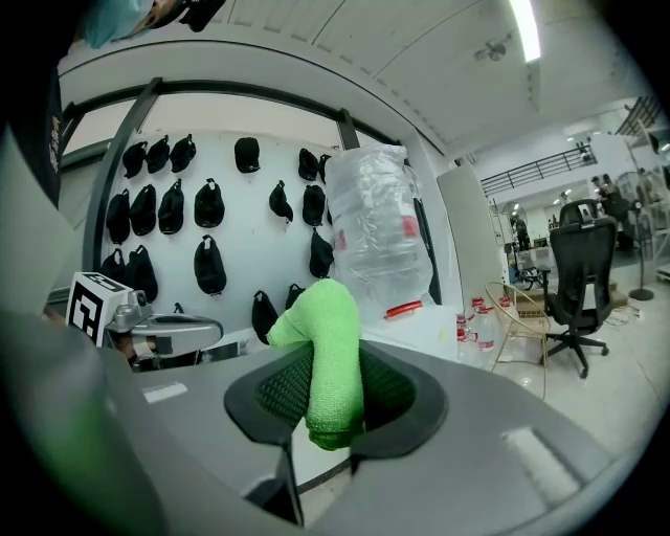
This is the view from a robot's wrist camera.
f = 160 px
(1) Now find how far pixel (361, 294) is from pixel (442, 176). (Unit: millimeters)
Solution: Approximately 1871mm.
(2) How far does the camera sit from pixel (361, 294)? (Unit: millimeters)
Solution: Approximately 386mm.
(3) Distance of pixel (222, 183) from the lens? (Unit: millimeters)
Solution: Approximately 680mm.
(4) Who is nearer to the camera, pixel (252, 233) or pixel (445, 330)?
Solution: Pixel (445, 330).
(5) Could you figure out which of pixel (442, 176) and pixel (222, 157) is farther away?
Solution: Pixel (442, 176).
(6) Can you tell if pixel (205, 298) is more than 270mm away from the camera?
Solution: Yes.
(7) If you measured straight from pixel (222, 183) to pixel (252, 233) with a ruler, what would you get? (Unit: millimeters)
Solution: Approximately 336mm.
